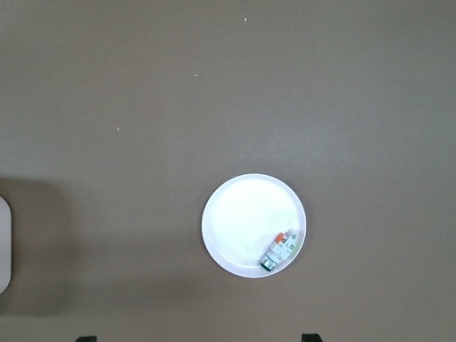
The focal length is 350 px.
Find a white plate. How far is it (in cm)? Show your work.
Position in the image: (254, 207)
Edge pixels: (202, 225), (305, 225)
Span in pixels = 305 − 202 = 103 px
Real span ≈ 18.4 cm
Depth = focal length × real span ÷ span in pixels = 350 × 18.4 ÷ 103 = 62.5 cm
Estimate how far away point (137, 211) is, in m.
0.631
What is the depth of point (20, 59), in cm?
61.2
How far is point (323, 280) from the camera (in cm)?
63.3
